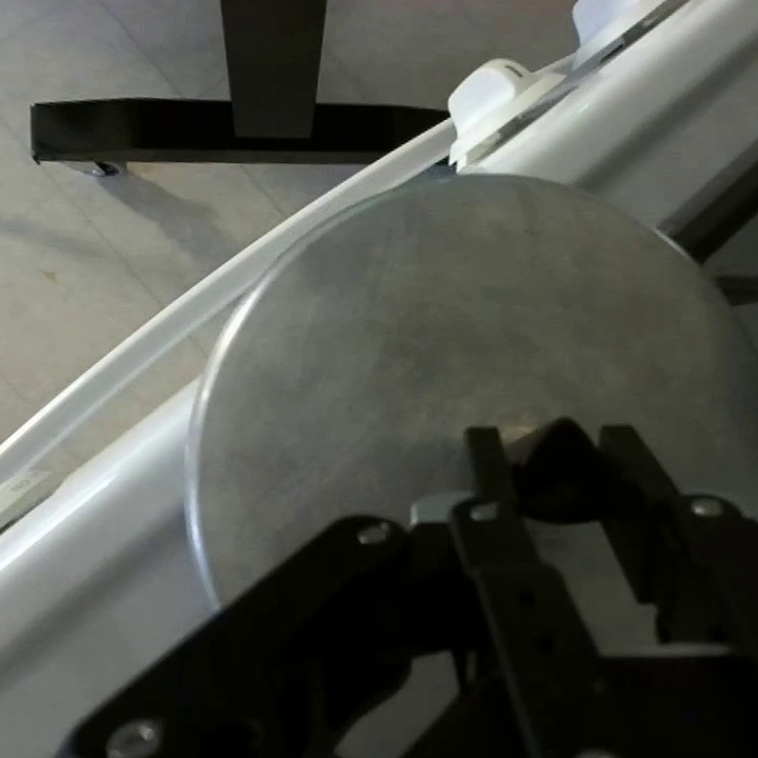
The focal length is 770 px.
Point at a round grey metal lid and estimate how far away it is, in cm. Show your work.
Position in the image: (479, 306)
Opposite edges: (196, 409), (741, 332)
Apparent size = √((741 − 196)² + (409 − 332)²) = 550 px
True size ≈ 13.7 cm
Depth = focal length × true size ÷ apparent size = 770 × 13.7 ÷ 550 = 19.2 cm
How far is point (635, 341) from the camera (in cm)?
19.3
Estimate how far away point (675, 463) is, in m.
0.190
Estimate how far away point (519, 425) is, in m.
0.186
